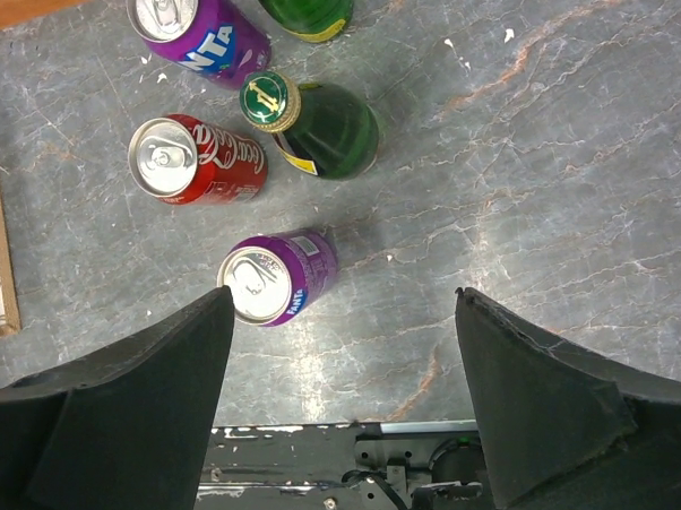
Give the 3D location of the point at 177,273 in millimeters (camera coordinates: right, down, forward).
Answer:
(-163, 18, 442)

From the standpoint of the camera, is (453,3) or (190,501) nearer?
(190,501)

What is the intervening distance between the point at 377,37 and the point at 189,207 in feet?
0.764

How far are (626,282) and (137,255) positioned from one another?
0.448 meters

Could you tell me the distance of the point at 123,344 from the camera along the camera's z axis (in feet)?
0.317

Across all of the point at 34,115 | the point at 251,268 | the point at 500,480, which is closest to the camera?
the point at 500,480

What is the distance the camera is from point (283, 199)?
0.408 meters

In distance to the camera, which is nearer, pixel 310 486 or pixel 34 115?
pixel 310 486

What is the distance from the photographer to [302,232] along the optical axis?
0.374 meters

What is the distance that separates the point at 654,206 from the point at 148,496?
1.275 feet

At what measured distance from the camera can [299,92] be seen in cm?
21.9

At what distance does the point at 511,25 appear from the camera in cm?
34.8

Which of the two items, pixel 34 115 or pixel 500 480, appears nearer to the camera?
pixel 500 480

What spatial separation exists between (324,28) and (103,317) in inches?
14.24

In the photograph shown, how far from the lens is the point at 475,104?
0.360m

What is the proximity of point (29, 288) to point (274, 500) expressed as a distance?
34.8 cm

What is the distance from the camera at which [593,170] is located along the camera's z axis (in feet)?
1.133

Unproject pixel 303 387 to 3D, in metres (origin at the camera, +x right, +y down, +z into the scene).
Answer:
(-0.035, 0.127, 0.424)

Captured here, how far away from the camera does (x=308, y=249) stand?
0.333 m

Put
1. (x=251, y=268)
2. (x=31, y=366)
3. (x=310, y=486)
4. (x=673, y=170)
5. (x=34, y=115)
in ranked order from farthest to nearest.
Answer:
(x=31, y=366) > (x=34, y=115) > (x=310, y=486) > (x=673, y=170) > (x=251, y=268)

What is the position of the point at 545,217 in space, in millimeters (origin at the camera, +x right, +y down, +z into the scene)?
(168, -31, 358)

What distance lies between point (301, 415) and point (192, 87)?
12.97 inches

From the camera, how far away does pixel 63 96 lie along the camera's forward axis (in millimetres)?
450
